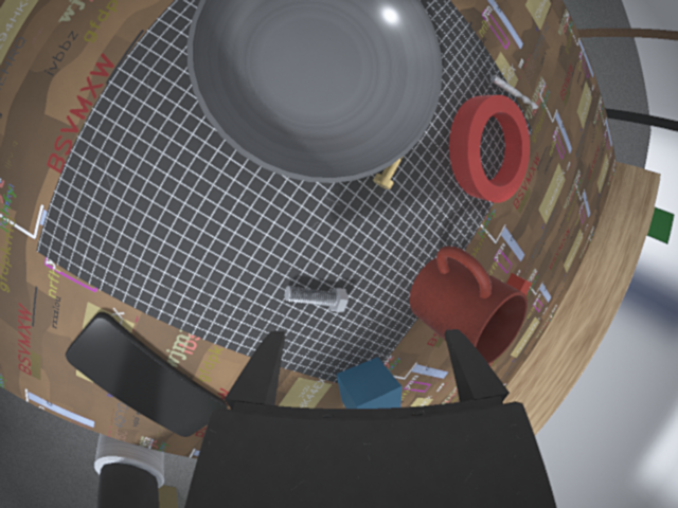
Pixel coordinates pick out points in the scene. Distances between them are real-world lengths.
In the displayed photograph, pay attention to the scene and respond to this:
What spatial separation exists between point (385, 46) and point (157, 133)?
17.3cm

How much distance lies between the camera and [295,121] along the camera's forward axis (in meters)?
0.181

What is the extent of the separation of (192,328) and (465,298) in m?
0.225

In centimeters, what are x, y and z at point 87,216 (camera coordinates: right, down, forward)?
(-17.3, -2.6, 14.6)

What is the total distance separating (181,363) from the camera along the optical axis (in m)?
0.212

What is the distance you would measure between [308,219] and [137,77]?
0.533 feet

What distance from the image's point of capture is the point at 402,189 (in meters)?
0.239

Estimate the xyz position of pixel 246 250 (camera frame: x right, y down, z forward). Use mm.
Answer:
(-67, -3, 204)

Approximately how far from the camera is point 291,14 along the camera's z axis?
15.0 cm

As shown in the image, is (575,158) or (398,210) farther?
(575,158)

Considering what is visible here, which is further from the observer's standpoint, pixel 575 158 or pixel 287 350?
pixel 575 158

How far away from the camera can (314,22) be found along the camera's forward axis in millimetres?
158

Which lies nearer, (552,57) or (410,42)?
(410,42)

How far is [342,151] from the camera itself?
0.610 ft

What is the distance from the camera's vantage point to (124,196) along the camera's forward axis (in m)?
0.154

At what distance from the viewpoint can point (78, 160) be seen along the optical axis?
0.430ft

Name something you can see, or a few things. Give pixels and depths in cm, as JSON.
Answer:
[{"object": "bowl", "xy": [316, 82], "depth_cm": 17.6}, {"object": "bolt", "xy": [386, 176], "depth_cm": 21.6}, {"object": "cube", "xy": [369, 386], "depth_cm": 26.4}, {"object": "phone", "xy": [141, 377], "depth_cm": 19.2}, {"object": "mug", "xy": [465, 304], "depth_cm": 22.4}]

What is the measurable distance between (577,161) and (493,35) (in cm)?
29.5
